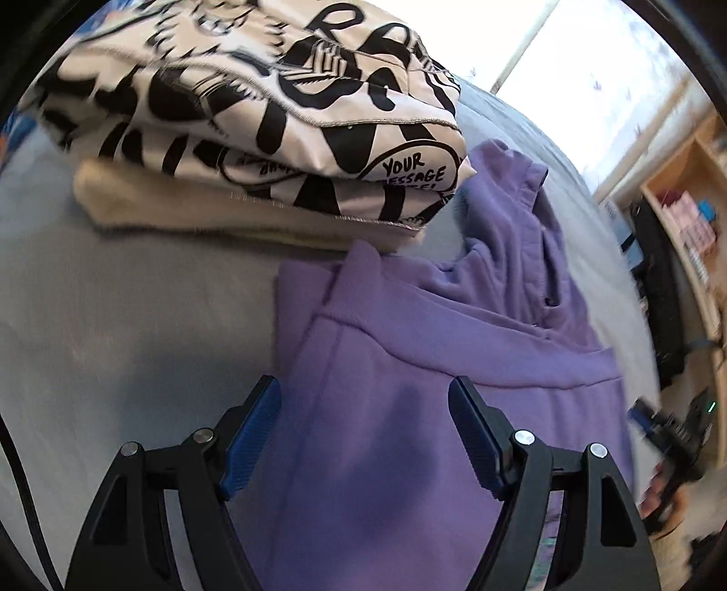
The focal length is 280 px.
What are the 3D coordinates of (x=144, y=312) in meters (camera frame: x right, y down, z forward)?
(-0.132, 0.002, 0.132)

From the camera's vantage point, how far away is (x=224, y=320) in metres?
0.153

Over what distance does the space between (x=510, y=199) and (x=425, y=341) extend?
0.225 metres

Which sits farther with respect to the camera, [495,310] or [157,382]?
[495,310]

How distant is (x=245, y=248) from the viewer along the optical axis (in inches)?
7.05

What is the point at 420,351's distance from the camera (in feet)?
0.539

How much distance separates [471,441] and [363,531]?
3.10 inches

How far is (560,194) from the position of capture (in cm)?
49.4

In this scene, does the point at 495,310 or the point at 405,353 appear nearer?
the point at 405,353

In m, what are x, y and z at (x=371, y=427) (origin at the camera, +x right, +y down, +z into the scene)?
(0.005, 0.062, 0.138)

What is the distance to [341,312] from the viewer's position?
158 millimetres

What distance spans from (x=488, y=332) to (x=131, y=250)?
27.1cm

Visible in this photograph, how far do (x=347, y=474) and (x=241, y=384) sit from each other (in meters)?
0.076

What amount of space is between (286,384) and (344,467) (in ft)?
0.173

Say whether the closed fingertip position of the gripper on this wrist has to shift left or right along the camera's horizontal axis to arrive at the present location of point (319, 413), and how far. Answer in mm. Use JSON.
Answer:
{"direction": "left", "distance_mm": 21}

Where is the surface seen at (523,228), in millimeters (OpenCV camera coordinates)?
(175, -87, 257)

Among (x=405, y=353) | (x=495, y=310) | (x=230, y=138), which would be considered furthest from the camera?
(x=495, y=310)

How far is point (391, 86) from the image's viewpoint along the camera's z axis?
14.7cm

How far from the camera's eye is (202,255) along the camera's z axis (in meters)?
0.166

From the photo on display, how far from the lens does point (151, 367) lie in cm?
12.3

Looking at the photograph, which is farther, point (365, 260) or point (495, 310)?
point (495, 310)

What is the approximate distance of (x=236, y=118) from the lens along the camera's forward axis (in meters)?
0.089

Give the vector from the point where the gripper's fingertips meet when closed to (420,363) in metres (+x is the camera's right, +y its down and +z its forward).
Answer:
(0.035, -0.003, 0.031)

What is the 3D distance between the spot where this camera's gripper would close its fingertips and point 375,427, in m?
0.030

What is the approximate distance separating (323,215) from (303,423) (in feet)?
0.379

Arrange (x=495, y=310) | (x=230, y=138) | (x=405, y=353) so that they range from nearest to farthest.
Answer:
(x=230, y=138) → (x=405, y=353) → (x=495, y=310)

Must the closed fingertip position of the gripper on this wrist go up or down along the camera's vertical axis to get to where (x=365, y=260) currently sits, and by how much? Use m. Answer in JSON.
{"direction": "up", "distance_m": 0.066}
